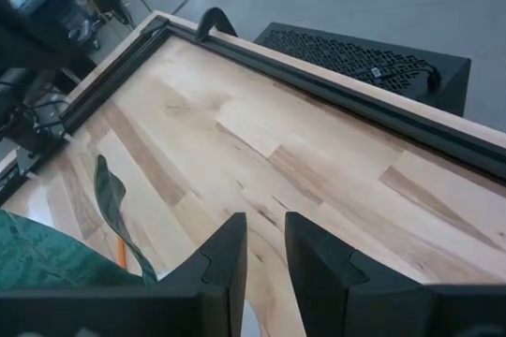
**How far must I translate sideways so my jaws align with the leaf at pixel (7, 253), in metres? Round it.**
Left: 0.14 m

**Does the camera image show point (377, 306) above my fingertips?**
No

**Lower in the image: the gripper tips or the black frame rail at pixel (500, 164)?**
The gripper tips

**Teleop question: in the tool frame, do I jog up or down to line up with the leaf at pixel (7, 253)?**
Down

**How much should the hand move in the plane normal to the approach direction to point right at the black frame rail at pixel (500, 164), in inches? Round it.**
Right: 8 in, down: 1 in

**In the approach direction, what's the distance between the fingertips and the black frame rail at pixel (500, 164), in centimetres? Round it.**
Roughly 13 cm

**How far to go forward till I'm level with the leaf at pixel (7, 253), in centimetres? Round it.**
Roughly 5 cm

